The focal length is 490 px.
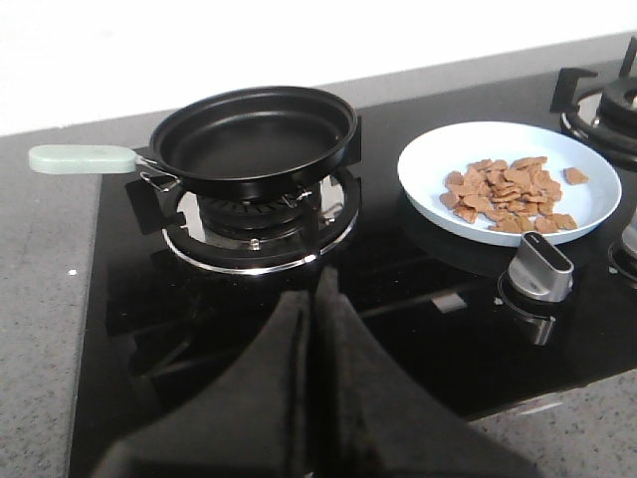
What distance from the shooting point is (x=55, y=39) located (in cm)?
56.6

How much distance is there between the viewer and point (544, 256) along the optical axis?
0.330 m

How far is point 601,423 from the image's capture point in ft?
0.904

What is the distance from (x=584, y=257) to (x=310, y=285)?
213mm

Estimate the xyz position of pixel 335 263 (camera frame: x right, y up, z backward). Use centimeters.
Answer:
(1.3, -3.7, -38.9)

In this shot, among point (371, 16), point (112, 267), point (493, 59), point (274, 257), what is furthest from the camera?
point (493, 59)

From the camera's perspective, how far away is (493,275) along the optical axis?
369 millimetres

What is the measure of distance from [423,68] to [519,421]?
56.0 centimetres

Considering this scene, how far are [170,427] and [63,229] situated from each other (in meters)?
0.447

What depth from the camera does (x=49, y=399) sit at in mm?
309

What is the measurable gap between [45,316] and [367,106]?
0.433 metres

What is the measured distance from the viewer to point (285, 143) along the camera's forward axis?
0.418 m

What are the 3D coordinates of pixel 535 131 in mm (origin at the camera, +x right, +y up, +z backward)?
(216, 85, -489)

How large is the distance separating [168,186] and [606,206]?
0.358 meters

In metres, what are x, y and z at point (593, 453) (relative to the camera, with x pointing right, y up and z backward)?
(0.147, -0.126, -0.262)

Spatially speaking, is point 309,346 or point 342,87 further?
point 342,87

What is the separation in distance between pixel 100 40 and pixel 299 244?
1.265 ft

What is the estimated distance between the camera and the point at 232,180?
326 mm

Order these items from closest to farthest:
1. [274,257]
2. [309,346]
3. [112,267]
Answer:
[309,346] < [274,257] < [112,267]

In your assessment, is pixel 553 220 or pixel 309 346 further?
pixel 553 220

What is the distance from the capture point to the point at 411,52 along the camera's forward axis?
708mm

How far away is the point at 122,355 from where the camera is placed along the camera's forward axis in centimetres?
32.9
